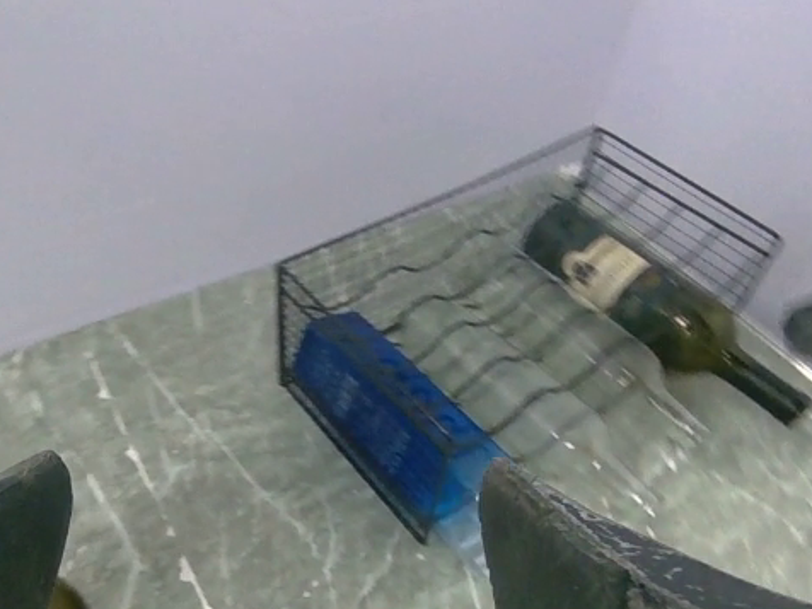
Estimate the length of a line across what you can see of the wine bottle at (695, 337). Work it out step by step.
Real span ≈ 29.2 cm
Edge pixels: (543, 214), (796, 419)
Apparent span = √((796 − 543)² + (419 − 214)²) = 326 px
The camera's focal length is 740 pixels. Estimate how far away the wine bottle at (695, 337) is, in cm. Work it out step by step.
Depth = focal length × real span / apparent span = 740 × 29.2 / 326 = 66.3 cm
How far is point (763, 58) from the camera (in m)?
0.690
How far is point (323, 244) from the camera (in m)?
0.762
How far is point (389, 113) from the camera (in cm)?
72.7
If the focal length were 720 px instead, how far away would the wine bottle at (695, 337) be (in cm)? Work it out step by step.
Depth = focal length × real span / apparent span = 720 × 29.2 / 326 = 64.5 cm
